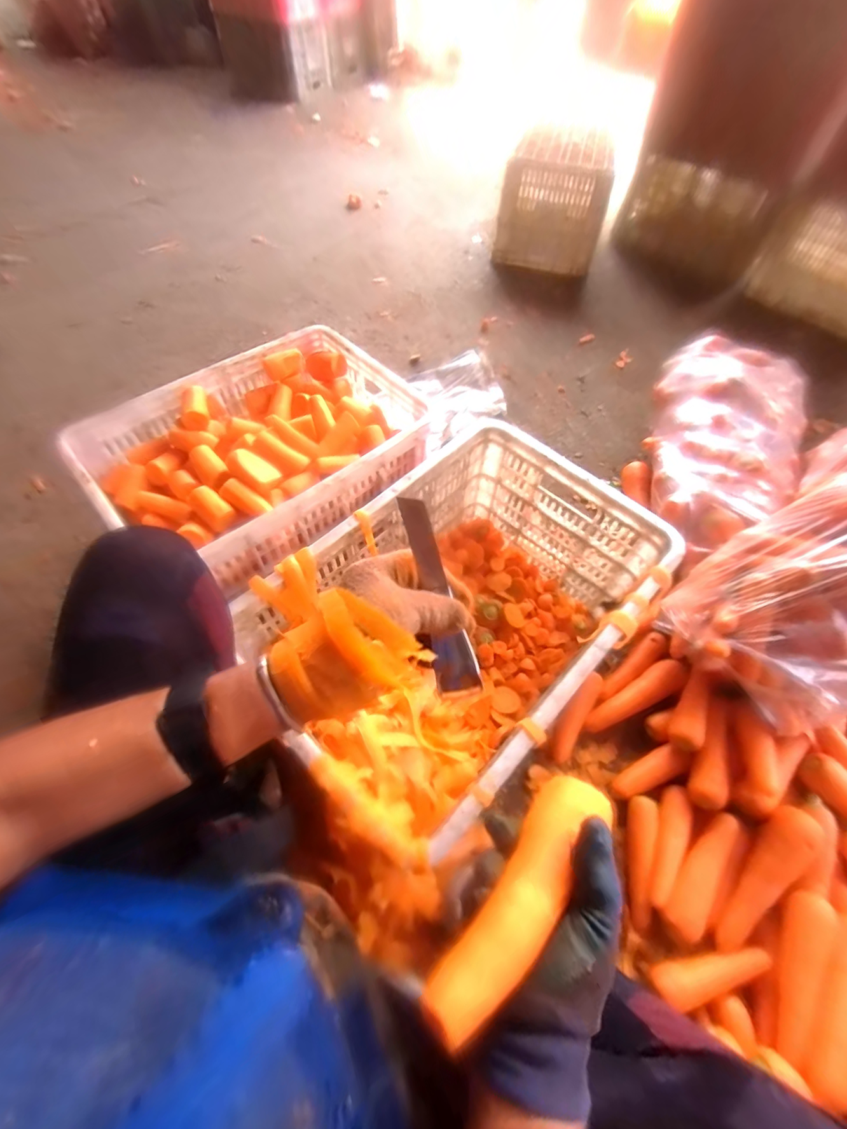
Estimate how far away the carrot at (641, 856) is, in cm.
63.7
